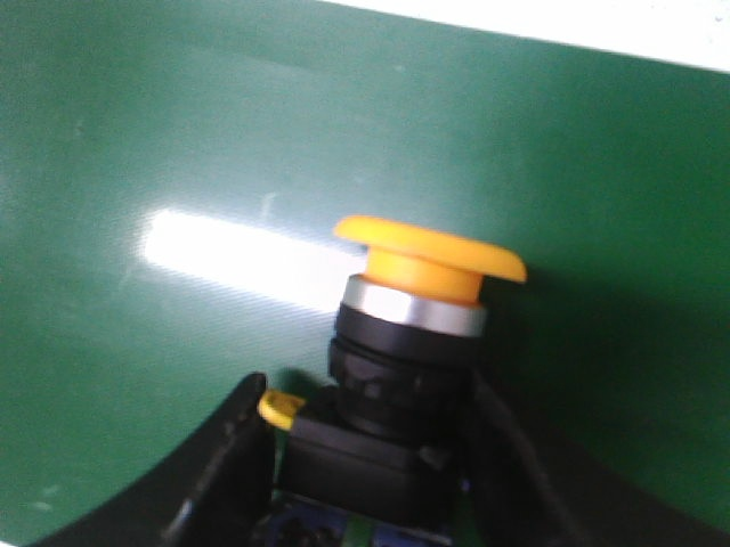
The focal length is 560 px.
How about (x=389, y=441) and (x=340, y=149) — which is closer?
(x=389, y=441)

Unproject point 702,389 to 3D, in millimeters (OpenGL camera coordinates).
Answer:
(76, -29, -126)

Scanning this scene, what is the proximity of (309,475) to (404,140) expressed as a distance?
0.088 m

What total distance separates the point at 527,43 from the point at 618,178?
39 millimetres

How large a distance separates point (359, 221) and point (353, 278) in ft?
0.037

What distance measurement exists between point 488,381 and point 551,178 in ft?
0.177

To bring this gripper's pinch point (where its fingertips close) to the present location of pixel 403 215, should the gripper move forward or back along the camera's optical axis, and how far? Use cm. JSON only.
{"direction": "forward", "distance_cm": 2.1}

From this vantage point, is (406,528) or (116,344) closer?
(406,528)

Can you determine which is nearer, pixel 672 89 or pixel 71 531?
pixel 71 531

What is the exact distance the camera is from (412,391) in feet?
0.324

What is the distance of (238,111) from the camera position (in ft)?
0.476

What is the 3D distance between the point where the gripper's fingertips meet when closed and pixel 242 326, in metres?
0.044

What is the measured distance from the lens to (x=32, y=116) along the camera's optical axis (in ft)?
0.502

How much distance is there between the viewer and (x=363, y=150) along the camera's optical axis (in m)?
0.140

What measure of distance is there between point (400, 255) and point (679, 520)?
5.7 cm

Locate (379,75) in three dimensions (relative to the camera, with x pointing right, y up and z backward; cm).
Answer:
(0.4, 4.6, -14.1)

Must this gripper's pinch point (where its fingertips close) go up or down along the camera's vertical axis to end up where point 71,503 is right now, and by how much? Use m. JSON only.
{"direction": "down", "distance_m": 0.029}

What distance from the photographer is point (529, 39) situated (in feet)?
0.448

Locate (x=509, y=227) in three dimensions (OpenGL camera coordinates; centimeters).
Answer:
(3.5, 0.8, -13.4)

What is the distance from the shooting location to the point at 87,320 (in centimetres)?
14.6

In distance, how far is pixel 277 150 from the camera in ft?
0.469

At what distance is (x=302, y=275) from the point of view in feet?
0.459

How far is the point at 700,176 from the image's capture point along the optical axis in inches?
5.09

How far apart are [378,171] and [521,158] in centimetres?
3.5

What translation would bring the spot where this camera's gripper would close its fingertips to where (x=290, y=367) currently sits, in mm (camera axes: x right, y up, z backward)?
(-21, 5, -22)

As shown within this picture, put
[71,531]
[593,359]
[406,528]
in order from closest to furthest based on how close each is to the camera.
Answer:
[71,531] → [406,528] → [593,359]

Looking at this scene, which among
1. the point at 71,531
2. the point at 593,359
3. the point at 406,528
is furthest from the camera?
the point at 593,359
